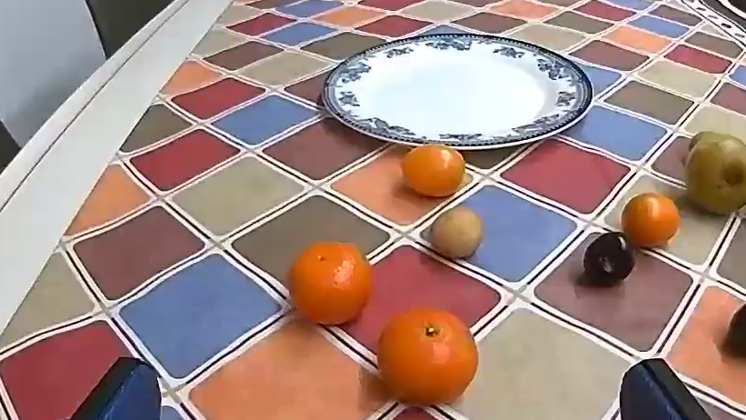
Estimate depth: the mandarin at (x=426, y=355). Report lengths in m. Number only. 0.211
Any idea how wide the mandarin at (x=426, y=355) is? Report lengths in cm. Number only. 4.1
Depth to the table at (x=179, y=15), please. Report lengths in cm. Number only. 73.9
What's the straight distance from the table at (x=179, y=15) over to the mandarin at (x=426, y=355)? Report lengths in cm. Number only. 70.2
